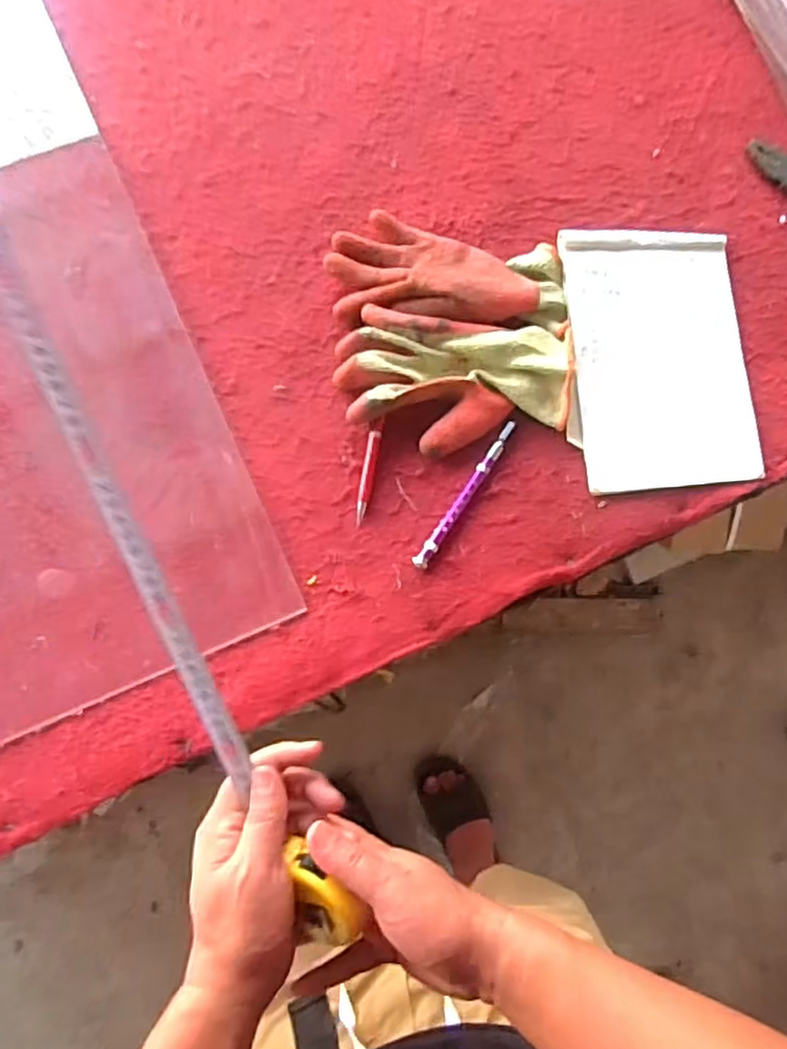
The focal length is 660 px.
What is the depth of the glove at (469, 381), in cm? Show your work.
Edge pixels: (338, 389), (573, 389)
Real size parallel to the image plane: about 21.9 cm
Size in pixels = 573 - 338 = 235 px
Distance from the camera = focal length * real size / size in pixels = 660 * 21.9 / 235 = 61.5 cm
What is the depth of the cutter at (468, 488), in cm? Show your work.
Edge pixels: (516, 422), (417, 569)
Real size parallel to the image plane: about 16.6 cm
Size in pixels = sqrt((516 - 417)^2 + (569 - 422)^2) = 177 px
Distance from the camera = focal length * real size / size in pixels = 660 * 16.6 / 177 = 61.9 cm
